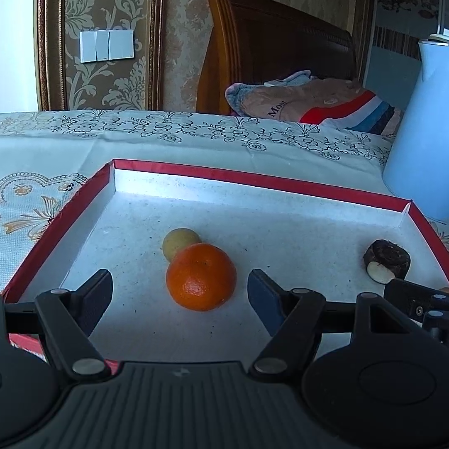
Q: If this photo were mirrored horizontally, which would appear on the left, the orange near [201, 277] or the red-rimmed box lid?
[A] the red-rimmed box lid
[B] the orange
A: B
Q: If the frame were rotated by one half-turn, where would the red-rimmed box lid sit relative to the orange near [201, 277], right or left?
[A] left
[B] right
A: B
